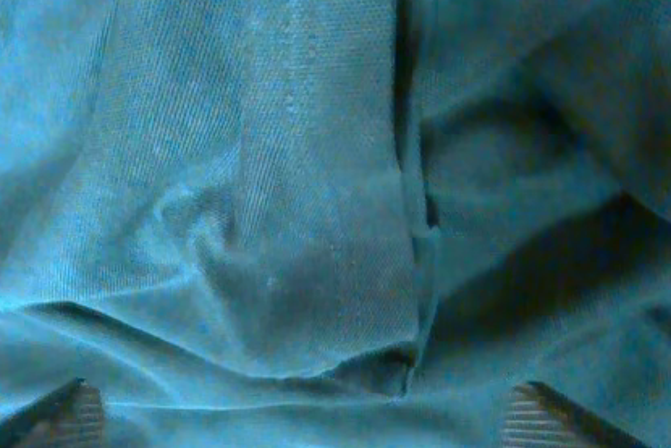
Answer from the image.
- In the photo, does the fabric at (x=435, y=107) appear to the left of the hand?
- Nope.
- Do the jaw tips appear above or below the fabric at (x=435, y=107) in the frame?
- Below.
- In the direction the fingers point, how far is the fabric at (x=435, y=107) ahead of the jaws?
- 5.3 cm.
